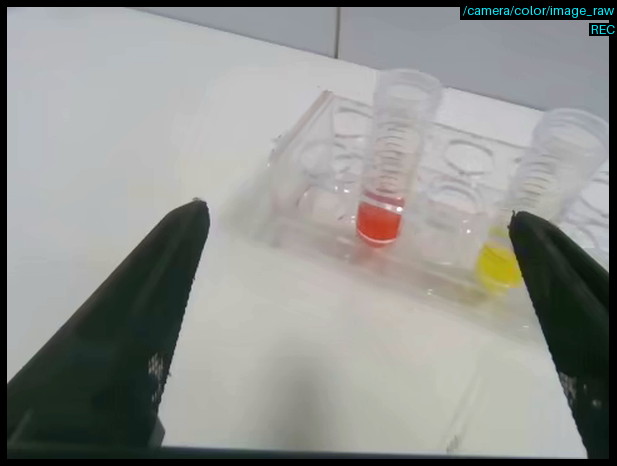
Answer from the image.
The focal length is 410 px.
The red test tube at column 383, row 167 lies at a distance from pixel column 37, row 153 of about 293 mm.
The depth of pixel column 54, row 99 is 395 mm.
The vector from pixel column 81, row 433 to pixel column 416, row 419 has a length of 178 mm.
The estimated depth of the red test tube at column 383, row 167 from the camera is 216 mm.
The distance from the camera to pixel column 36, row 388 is 67 mm.
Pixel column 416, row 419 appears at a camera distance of 203 mm.
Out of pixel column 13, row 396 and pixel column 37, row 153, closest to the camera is pixel column 13, row 396.
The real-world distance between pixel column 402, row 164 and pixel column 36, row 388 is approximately 182 mm.
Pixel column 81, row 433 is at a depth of 63 mm.
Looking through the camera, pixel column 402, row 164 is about 211 mm away.
